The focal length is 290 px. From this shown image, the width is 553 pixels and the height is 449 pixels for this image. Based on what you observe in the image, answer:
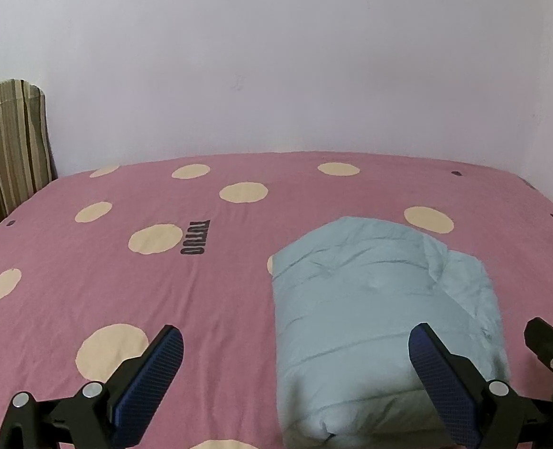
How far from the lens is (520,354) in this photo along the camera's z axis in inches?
9.37

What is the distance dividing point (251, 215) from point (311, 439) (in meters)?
0.429

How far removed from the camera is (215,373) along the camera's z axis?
0.878ft

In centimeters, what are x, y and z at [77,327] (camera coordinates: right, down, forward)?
(-27.5, 13.1, 31.2)

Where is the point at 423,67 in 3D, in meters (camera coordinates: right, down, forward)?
(0.445, -0.503, 0.733)

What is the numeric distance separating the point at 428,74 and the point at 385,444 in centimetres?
95.2

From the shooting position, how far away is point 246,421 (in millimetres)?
219

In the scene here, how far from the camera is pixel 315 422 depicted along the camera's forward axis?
0.550 ft

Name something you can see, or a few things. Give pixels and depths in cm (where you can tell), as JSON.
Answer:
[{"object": "pink bed sheet", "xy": [107, 275], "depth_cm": 41.0}, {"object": "light blue puffer jacket", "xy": [385, 332]}]

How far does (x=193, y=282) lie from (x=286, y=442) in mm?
264

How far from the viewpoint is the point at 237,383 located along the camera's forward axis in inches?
10.11

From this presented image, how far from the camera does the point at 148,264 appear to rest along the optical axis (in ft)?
1.430

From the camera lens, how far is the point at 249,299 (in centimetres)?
36.7

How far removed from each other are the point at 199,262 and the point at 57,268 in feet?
0.957

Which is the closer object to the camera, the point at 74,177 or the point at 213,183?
the point at 213,183

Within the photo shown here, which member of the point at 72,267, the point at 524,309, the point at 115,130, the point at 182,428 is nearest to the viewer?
the point at 182,428

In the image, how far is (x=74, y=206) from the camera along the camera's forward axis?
657mm

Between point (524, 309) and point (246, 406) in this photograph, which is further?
point (524, 309)
